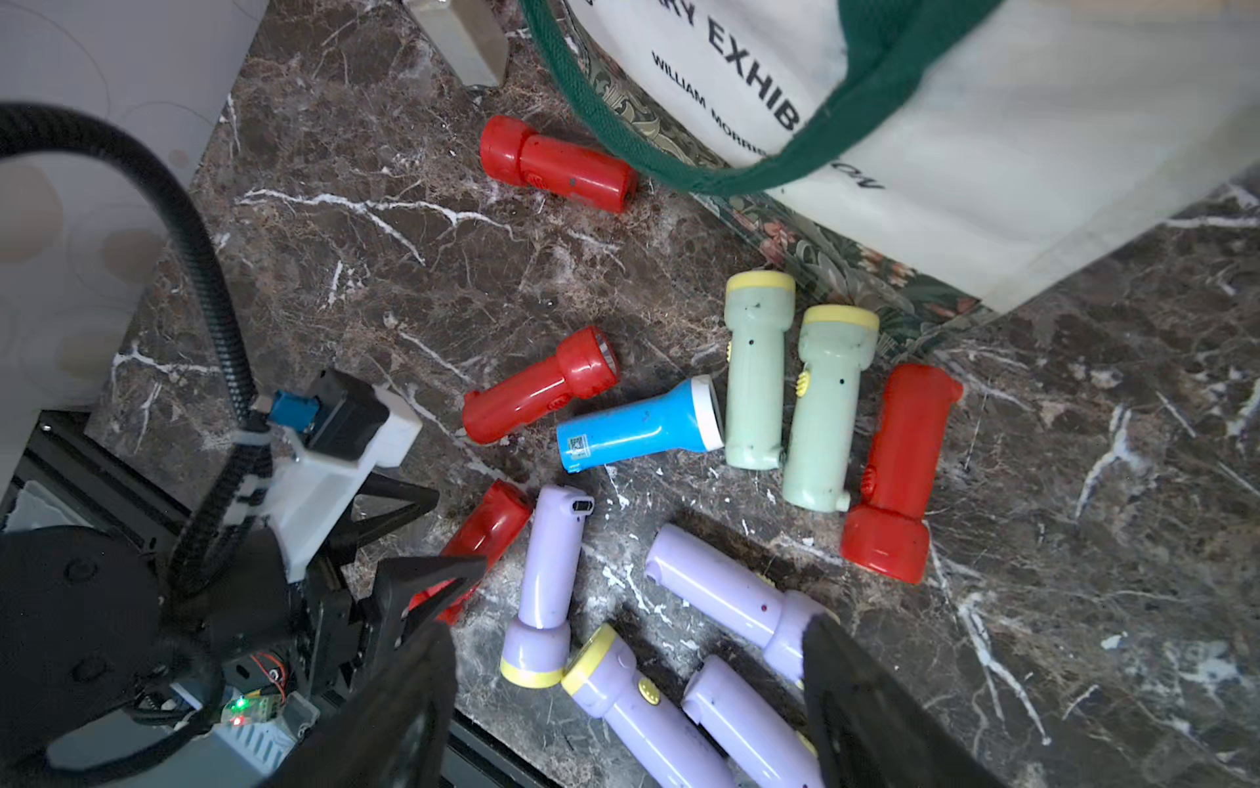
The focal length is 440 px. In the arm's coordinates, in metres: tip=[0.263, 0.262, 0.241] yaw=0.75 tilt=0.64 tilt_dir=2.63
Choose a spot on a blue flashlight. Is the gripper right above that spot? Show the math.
Blue flashlight: at (634, 425)
Going straight down, the gripper lands at: (699, 516)
Gap right in the image: about -0.040 m
Gap up in the image: about 0.059 m
Image right, in the arm's axes = (cos(yaw), sin(yaw)) = (cos(0.75), sin(0.75)) = (0.732, 0.682)
Image up, in the arm's axes = (-sin(yaw), cos(yaw)) = (-0.682, 0.732)
Move = gap right * image right + gap up * image up = -0.040 * (0.732, 0.682) + 0.059 * (-0.682, 0.732) = (-0.070, 0.016) m
New position = tip + move = (0.263, 0.262) + (-0.070, 0.016) = (0.193, 0.278) m
Length of the move = sqrt((-0.070)^2 + 0.016^2) = 0.072 m
Lined up (within 0.02 m)? 0.072 >= 0.02, so no
